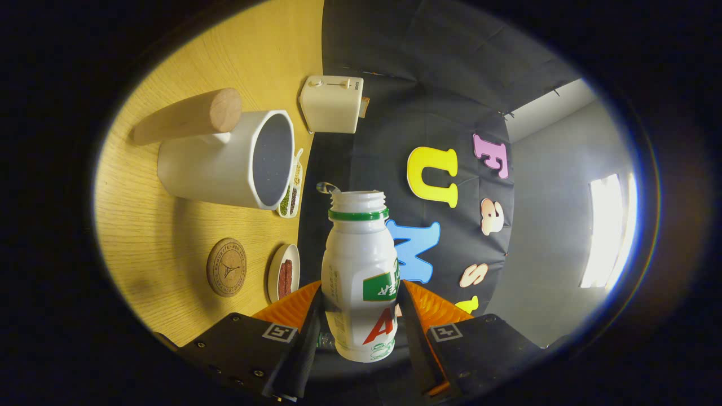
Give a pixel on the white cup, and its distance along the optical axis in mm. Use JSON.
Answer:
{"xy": [217, 166], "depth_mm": 89}

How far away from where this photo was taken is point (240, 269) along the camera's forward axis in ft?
0.746

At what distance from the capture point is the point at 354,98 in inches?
19.03

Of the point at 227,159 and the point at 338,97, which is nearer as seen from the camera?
the point at 227,159

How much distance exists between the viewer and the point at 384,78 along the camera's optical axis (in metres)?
0.882

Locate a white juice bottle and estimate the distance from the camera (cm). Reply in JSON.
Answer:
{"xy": [359, 270], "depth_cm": 10.2}

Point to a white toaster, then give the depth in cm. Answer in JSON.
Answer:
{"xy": [331, 104], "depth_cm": 49.7}

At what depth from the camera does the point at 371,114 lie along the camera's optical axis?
859mm

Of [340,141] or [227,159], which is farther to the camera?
[340,141]

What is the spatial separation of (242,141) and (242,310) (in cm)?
30.0

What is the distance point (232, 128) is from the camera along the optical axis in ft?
0.201

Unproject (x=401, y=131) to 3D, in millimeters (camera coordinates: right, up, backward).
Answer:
(187, 478, -883)

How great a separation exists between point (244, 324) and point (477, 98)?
1.613 metres

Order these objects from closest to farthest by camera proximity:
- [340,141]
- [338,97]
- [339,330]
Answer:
1. [339,330]
2. [338,97]
3. [340,141]

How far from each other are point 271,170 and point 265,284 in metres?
0.326

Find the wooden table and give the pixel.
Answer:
[169,237]

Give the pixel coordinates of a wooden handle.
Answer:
(189, 115)

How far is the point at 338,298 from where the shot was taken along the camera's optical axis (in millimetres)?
106

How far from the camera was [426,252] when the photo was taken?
871mm

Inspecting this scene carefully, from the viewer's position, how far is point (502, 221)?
97.9 centimetres

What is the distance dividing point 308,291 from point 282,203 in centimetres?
36.0

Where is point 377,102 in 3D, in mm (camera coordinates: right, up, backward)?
(66, 684, -867)

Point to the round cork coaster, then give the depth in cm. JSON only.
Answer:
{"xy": [226, 268], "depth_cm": 18.9}
